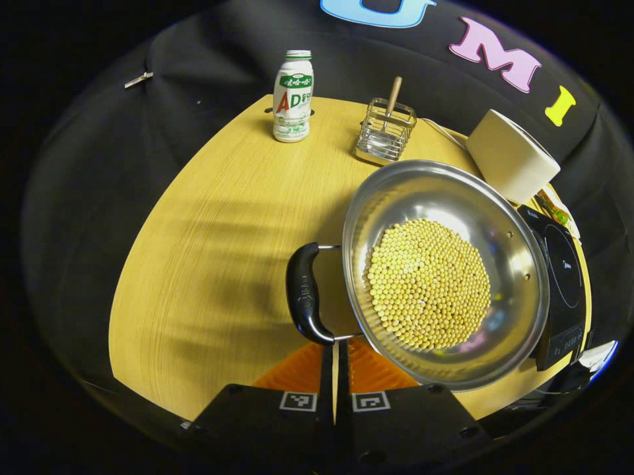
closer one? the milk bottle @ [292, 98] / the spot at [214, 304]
The spot at [214, 304]
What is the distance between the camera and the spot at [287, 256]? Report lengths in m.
Approximately 0.225 m
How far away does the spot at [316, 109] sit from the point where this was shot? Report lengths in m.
Approximately 0.426 m
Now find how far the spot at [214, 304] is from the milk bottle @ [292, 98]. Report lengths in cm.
Approximately 32.7 cm
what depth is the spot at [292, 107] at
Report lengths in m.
Approximately 0.269 m
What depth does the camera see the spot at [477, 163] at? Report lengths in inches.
Approximately 14.5 in
